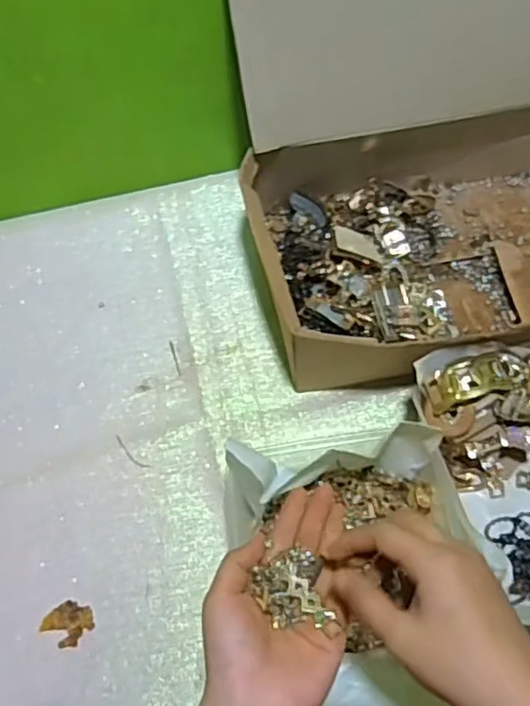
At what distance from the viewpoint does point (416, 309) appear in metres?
0.572

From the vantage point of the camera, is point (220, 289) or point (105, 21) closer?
point (105, 21)

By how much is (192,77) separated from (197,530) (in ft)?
1.277

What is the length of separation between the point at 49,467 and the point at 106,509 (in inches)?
2.55

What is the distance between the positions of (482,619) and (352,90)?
43.3 cm

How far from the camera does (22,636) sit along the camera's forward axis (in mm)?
522

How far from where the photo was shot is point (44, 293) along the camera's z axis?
0.665 meters

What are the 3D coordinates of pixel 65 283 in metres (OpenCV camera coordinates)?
(-0.195, -0.066, 0.666)

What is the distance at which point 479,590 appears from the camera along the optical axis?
1.038 ft

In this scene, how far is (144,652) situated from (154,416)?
7.72 inches

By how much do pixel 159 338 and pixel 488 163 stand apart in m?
0.369

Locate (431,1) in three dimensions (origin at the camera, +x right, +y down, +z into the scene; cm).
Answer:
(13.3, -27.8, 53.8)

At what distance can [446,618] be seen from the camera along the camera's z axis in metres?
0.307

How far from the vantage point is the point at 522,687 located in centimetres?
29.7

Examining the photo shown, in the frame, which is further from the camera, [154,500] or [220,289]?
[220,289]

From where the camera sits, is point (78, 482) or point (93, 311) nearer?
point (78, 482)

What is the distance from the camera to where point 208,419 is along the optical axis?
590 mm

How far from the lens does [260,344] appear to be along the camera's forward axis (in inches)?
24.57

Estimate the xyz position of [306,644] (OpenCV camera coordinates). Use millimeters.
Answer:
(24, 167, 370)

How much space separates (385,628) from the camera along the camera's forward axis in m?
0.321

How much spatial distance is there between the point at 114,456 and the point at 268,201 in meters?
0.280
